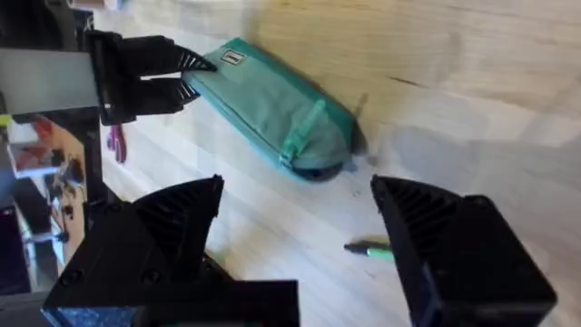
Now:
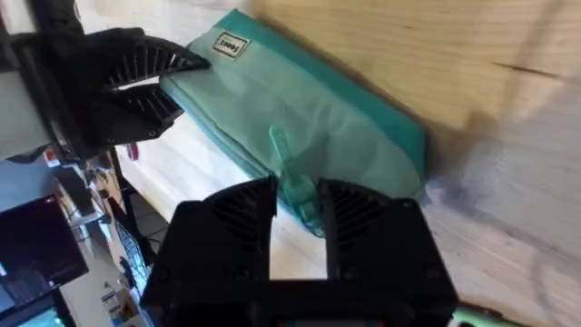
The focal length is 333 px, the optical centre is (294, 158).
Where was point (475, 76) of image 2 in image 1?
[380, 84]
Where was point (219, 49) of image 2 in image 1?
[225, 59]
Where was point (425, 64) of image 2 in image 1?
[354, 77]
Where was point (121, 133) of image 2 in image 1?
[149, 107]
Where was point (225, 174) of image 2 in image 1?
[209, 165]
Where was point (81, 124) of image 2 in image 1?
[120, 96]
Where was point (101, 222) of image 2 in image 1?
[55, 241]
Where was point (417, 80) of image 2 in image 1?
[349, 87]
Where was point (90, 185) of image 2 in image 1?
[53, 202]
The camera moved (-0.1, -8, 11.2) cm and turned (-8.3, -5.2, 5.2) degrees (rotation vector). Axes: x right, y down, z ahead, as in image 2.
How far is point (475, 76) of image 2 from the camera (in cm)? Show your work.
In image 1: (380, 84)
Lens distortion: small
Without the rotation = (380, 84) rotated by (8.3, 5.2, -5.2) degrees = (408, 19)
Shift in x = 408 - 475 = -67 px
Pixels from centre = 408 - 294 = 114 px
Depth = (focal length * move right - pixels from centre * move ahead) / shift = (333 * (-0.1) - 114 * 11.2) / (-67) = (-33.3 - 1276.8) / (-67) = -1310.1 / (-67) = 19.6 cm
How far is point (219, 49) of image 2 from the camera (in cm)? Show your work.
In image 1: (225, 59)
Lens distortion: small
Without the rotation = (225, 59) rotated by (8.3, 5.2, -5.2) degrees = (242, 12)
Shift in y = 12 - 49 = -37 px
Pixels from centre = 12 - 158 = -146 px
Depth = (focal length * move down - pixels from centre * move ahead) / shift = (333 * (-8) - (-146) * 11.2) / (-37) = (-2664 - (-1635.2)) / (-37) = -1028.8 / (-37) = 27.8 cm
